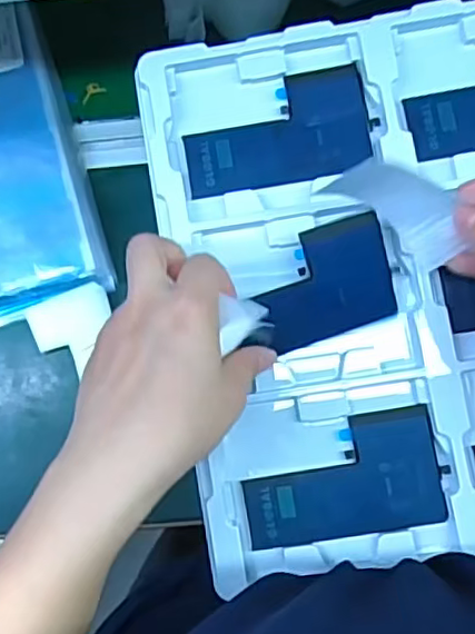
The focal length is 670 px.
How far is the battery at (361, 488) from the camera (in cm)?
37.3
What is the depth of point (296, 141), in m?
0.40
